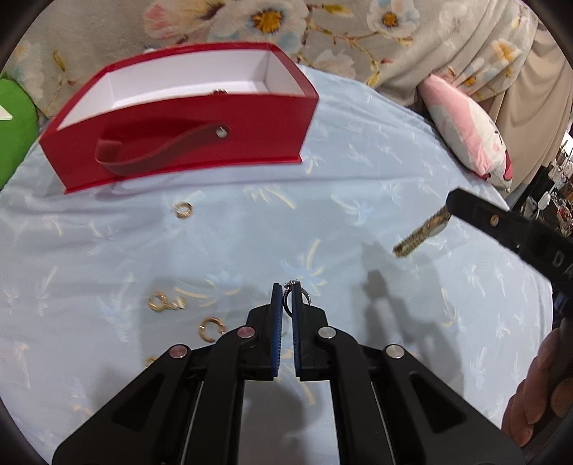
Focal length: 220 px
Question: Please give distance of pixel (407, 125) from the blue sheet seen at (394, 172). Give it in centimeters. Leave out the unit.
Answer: 27.7

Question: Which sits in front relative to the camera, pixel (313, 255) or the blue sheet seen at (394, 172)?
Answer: pixel (313, 255)

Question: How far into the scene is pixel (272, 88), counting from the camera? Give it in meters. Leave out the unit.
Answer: 0.328

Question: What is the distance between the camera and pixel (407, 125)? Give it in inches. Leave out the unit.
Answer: 18.0

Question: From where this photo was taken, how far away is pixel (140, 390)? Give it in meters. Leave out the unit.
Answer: 0.043

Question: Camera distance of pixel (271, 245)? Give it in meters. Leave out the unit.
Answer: 0.188

